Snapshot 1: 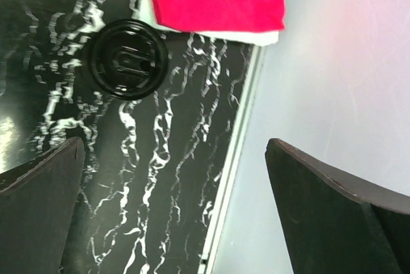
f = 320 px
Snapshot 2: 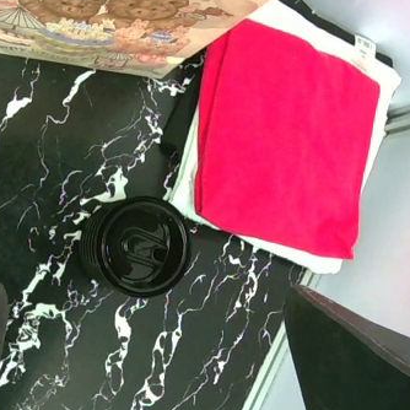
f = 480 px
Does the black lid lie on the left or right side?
left
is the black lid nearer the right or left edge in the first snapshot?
left
